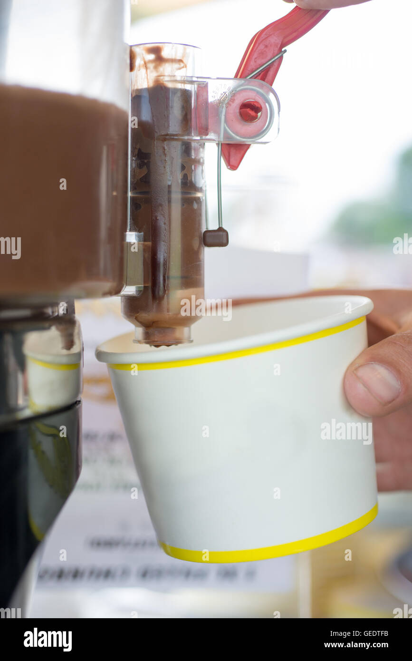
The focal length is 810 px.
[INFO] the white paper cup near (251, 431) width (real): 9.8 centimeters.
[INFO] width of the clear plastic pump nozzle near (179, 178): 3.2 centimeters.
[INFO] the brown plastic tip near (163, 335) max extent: 2.1 centimeters.
